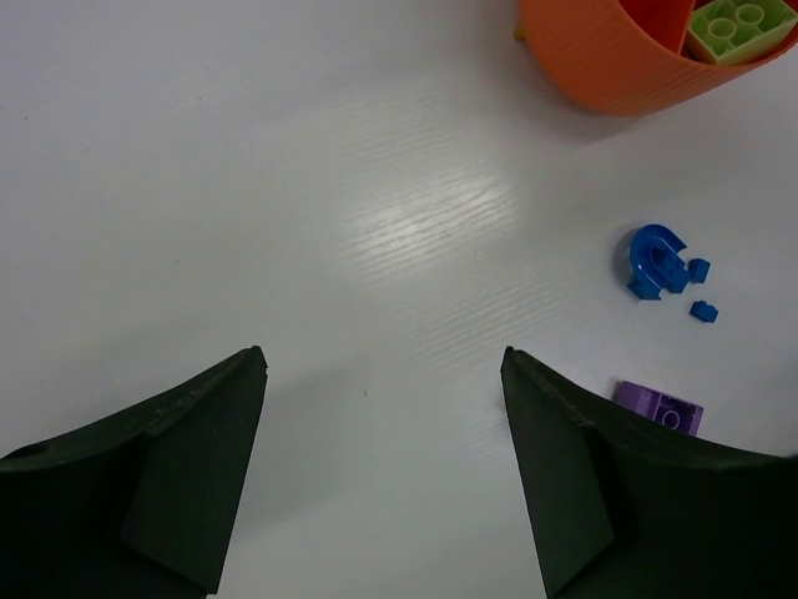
- Would you be wrong to say the blue arch is in neither the centre nor the left of the picture?
- no
- If someone looks at a mirrored copy of this photo, which side, right or left, should they search for the blue arch?
- left
- Which half of the frame is the better place to drop a tool that must not touch the purple brick at column 660, row 404, left or right?
- left
- Where, left or right, would the purple brick at column 660, row 404 be in a left-right mirrored copy of the picture?
- left
